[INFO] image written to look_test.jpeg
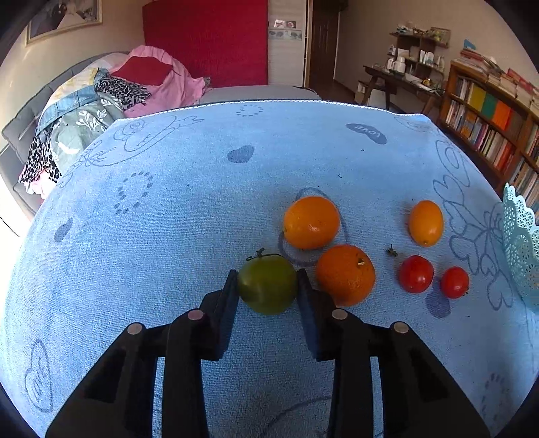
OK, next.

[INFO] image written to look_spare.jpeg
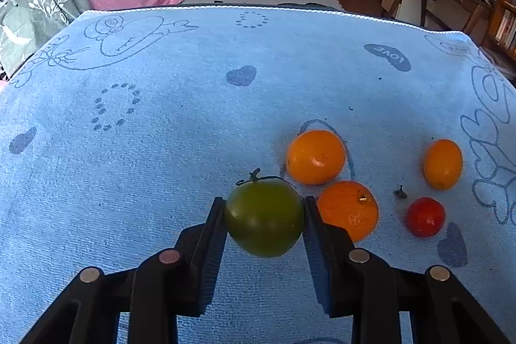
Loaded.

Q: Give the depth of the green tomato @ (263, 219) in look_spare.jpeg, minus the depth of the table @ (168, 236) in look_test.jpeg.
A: -53 mm
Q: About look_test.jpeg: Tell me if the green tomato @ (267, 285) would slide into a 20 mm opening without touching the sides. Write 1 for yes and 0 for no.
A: 0
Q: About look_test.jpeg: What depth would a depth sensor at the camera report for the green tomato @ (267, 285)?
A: 101 mm
